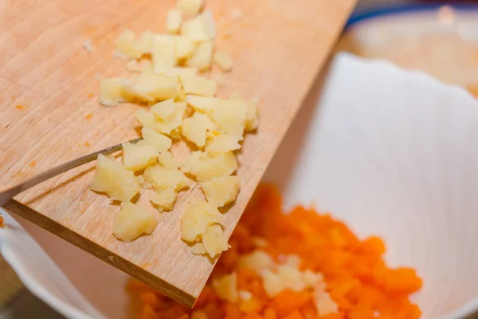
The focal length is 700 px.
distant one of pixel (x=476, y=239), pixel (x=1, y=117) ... pixel (x=476, y=239)
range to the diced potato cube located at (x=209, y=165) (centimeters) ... 23.0
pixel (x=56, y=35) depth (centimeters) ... 25.1
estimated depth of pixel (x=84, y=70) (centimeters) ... 24.7
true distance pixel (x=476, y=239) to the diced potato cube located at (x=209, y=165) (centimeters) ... 11.0
